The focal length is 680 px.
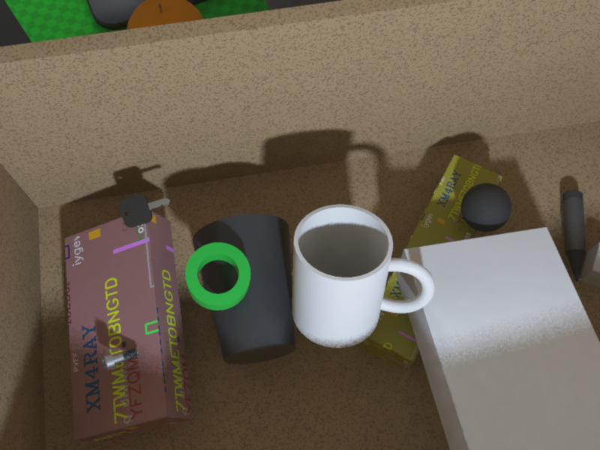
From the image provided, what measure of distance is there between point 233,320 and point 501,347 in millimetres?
207

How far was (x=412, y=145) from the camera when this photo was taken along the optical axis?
0.67 meters

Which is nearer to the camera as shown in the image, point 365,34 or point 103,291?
point 365,34

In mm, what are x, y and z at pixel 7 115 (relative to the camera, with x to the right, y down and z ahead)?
(-220, -83, 510)

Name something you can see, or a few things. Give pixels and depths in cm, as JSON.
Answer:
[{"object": "bolt", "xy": [118, 358], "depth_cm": 52.4}, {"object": "key", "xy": [139, 209], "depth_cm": 57.0}, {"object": "cup", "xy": [265, 295], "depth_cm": 54.2}, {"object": "ball", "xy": [486, 207], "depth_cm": 57.0}]

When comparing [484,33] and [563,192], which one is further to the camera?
[563,192]

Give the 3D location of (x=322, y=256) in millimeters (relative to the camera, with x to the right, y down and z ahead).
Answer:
(18, 26, 550)

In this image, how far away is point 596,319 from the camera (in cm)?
61.5

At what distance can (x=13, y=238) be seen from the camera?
0.57 m

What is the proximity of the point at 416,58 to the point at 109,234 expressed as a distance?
297mm

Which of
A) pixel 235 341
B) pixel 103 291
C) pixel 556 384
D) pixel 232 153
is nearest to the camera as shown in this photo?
pixel 556 384

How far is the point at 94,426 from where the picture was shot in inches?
21.01

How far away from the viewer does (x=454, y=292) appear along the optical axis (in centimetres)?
53.1

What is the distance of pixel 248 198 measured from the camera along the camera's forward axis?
2.162 feet

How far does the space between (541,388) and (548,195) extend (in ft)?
0.77

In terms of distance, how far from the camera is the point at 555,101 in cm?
64.3

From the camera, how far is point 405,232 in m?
0.65

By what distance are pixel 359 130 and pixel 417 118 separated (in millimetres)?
54
